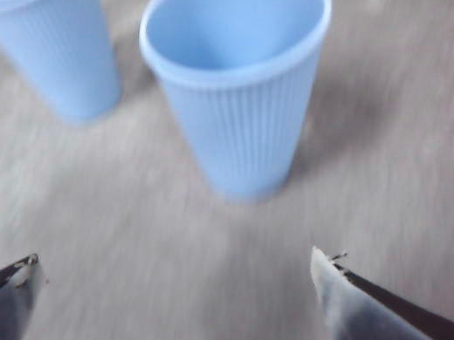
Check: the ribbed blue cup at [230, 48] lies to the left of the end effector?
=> No.
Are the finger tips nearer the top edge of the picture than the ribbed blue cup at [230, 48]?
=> No.
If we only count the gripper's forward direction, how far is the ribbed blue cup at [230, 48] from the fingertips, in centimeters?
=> Approximately 12.4 centimeters.
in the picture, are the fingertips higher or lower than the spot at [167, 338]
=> Higher.
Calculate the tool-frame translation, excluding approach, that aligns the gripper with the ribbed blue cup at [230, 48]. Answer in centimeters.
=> 2.8 centimeters right, 6.7 centimeters up.
